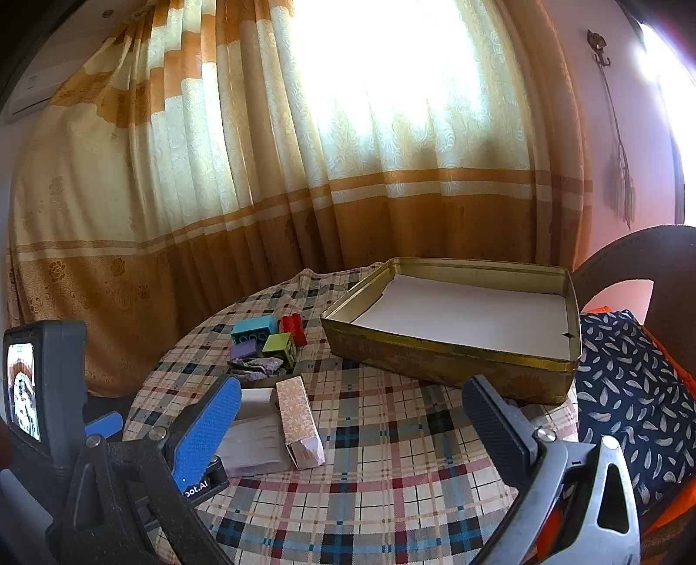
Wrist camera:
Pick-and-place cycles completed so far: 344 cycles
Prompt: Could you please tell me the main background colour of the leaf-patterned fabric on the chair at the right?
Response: Dark navy blue

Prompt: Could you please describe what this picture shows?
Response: A two-jawed gripper reaches over a table with a plaid cloth, which holds a large shallow open box, a small patterned box and some colourful blocks, with curtains and a chair nearby.

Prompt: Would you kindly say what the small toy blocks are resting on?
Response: The table with a plaid cloth

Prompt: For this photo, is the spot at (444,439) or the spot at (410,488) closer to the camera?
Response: The spot at (410,488).

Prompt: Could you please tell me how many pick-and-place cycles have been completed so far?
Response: 344 cycles

